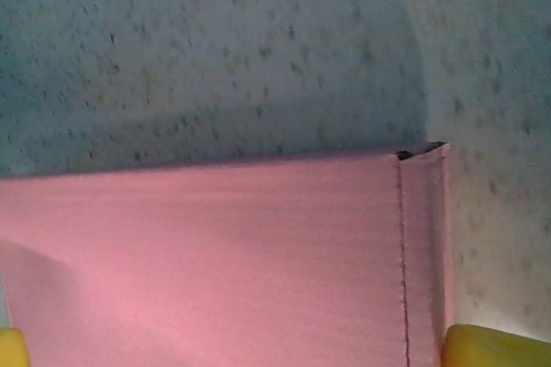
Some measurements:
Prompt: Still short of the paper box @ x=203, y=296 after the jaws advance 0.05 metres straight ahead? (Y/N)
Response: N

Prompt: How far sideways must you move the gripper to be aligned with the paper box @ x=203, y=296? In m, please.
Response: left: 0.008 metres

